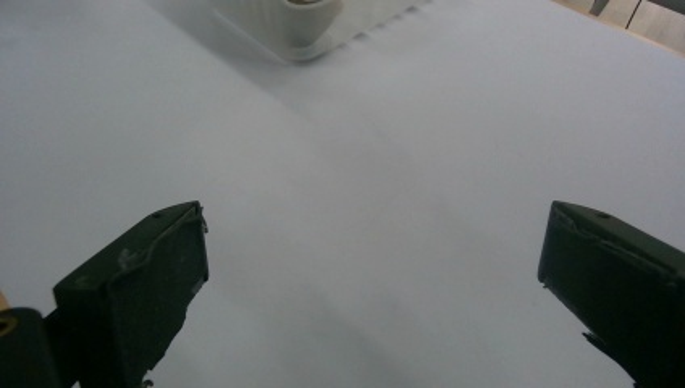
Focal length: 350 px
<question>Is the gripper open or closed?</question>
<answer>Wide open</answer>
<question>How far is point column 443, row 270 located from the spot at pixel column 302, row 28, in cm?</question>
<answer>around 18.3 cm</answer>
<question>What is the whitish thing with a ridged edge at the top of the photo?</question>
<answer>It looks like a pale tray or rack, with a rounded cup-like part at its near corner, but it's cut off by the top of the photo.</answer>
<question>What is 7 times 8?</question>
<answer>56</answer>
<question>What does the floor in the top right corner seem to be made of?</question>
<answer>Wood or wood-look planks</answer>
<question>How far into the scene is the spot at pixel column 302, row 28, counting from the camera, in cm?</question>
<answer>around 24.1 cm</answer>
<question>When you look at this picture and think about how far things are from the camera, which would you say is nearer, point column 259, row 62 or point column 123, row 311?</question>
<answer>point column 123, row 311</answer>
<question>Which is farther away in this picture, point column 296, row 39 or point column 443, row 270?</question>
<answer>point column 296, row 39</answer>
